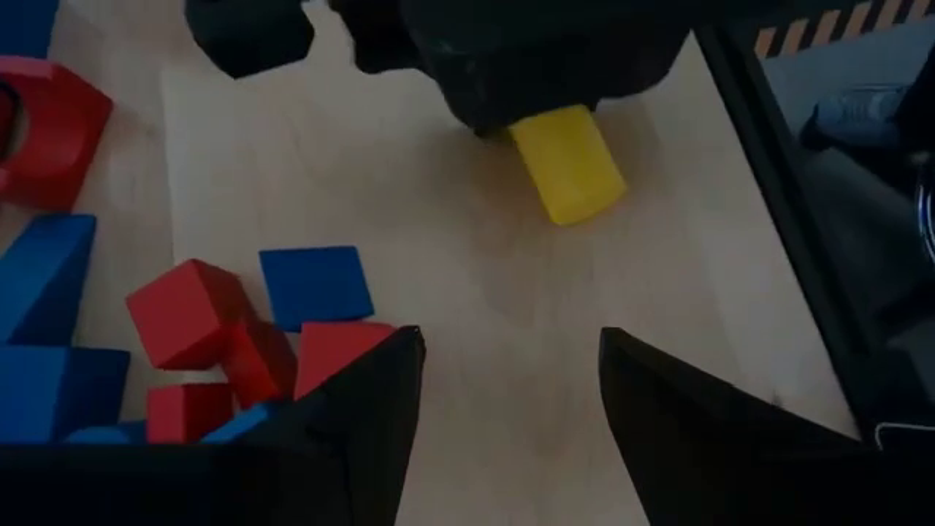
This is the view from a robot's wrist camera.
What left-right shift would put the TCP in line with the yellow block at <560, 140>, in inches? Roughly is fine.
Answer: For the yellow block at <560, 140>: 1 inch to the right.
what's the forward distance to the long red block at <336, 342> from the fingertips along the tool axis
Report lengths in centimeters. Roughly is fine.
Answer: 5 centimeters along the approach axis.
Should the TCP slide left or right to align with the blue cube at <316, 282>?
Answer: left
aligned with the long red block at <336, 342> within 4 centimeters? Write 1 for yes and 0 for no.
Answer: 0
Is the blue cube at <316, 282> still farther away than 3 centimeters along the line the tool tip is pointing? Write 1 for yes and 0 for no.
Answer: 1
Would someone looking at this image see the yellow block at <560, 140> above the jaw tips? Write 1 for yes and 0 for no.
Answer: 1.
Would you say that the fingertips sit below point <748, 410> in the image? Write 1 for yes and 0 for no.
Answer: 0.
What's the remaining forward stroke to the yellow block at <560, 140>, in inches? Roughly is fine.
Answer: Around 3 inches forward.
